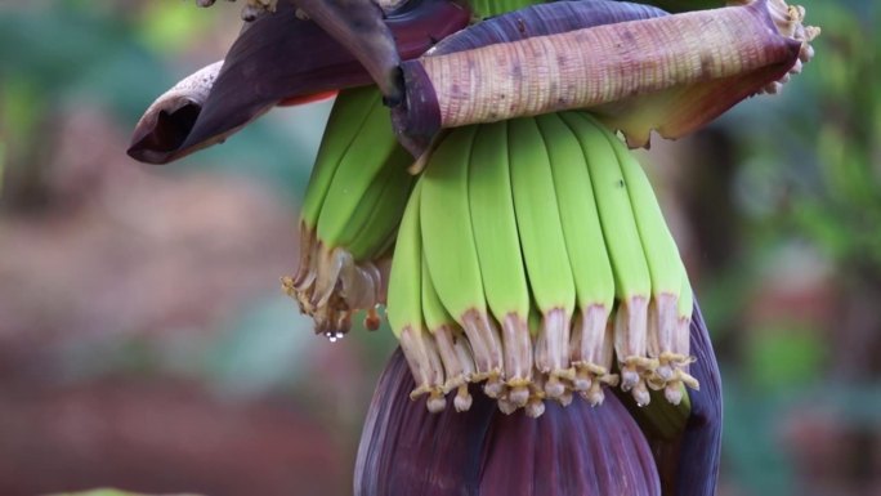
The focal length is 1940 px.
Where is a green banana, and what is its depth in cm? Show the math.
Position in the image: (618, 254)
Endpoints: (587, 115), (647, 403)
Apparent size = sqrt((647 - 587)**2 + (403 - 115)**2) = 294 px
Actual size ~ 13.1 cm
Depth = focal length * actual size / apparent size = 1940 * 13.1 / 294 = 86.4 cm
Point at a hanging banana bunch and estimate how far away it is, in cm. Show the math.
Position in the image: (540, 264)
Endpoints: (424, 174), (694, 388)
Apparent size = sqrt((694 - 424)**2 + (388 - 174)**2) = 345 px
Actual size ~ 15.3 cm
Depth = focal length * actual size / apparent size = 1940 * 15.3 / 345 = 86.0 cm
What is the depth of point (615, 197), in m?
0.873
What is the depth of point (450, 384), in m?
0.848
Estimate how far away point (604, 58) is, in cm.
81.6
